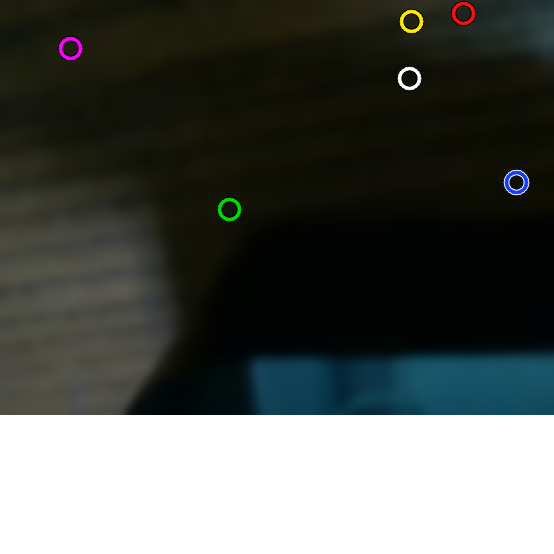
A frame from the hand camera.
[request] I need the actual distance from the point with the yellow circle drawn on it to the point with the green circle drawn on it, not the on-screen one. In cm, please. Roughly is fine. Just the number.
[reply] 5
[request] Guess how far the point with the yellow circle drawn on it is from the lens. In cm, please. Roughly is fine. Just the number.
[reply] 10
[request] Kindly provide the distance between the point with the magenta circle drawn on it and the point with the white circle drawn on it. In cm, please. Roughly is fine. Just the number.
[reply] 5
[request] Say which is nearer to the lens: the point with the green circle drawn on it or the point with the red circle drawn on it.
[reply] point with the red circle drawn on it
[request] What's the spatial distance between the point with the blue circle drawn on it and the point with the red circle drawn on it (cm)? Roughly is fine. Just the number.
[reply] 3
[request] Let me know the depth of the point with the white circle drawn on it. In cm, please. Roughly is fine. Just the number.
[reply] 11
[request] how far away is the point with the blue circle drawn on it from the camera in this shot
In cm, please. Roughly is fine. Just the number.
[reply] 11
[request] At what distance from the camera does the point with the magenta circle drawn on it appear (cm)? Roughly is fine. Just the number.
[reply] 11
